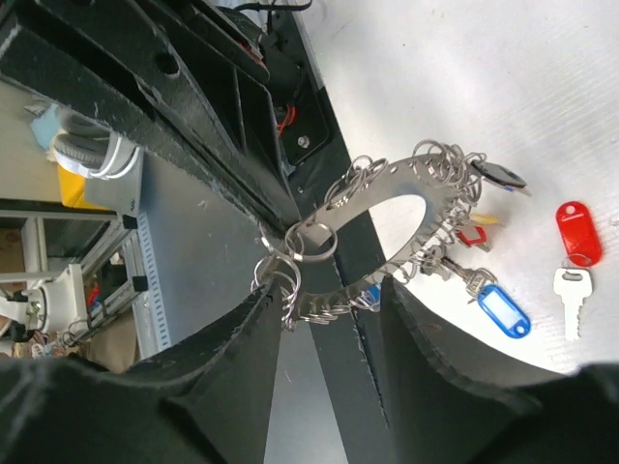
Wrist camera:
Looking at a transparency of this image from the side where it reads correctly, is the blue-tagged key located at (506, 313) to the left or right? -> right
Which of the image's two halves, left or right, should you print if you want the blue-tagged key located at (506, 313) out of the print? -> left
